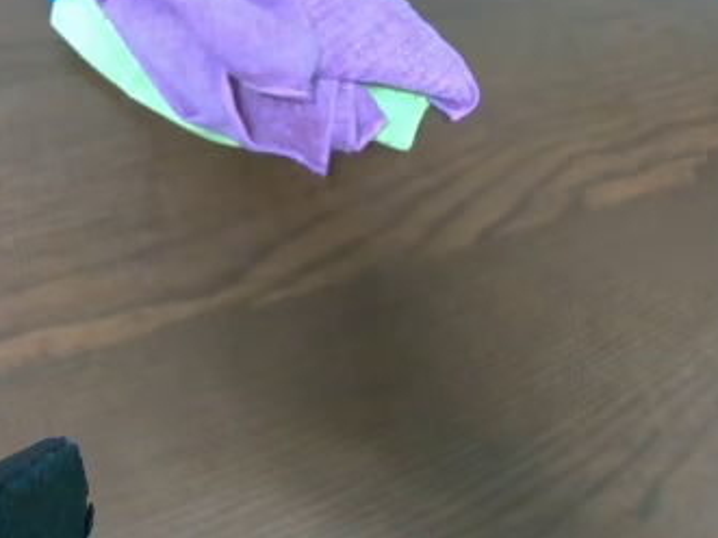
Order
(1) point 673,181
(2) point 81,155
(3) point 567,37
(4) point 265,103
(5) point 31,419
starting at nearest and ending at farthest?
(5) point 31,419 → (4) point 265,103 → (2) point 81,155 → (1) point 673,181 → (3) point 567,37

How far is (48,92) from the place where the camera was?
445 millimetres

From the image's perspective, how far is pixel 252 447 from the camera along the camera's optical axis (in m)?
0.348

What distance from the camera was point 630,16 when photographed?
1.855 ft

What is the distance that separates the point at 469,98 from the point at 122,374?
26.3 cm

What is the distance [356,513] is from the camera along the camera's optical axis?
1.107 ft

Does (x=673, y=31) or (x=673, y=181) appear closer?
(x=673, y=181)

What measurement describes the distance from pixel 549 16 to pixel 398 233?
0.258 meters

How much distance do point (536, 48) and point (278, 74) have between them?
0.800ft

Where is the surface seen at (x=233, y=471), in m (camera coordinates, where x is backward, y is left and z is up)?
(-0.341, 0.058, -0.096)

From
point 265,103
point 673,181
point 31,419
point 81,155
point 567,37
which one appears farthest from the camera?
point 567,37

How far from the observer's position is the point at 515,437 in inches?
14.37

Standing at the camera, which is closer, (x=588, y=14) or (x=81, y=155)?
(x=81, y=155)

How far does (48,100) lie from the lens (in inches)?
17.36

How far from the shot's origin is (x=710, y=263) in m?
0.441

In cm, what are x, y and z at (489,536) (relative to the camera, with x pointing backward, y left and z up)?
(-33.8, -6.3, -12.9)

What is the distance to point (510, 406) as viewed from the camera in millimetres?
373

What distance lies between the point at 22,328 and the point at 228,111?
0.494 ft

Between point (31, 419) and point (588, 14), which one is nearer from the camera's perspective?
point (31, 419)

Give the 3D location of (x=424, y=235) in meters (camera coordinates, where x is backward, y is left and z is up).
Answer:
(-0.424, -0.040, 0.020)

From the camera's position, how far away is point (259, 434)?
351 millimetres

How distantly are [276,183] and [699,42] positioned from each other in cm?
38.4

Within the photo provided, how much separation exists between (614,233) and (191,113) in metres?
0.269
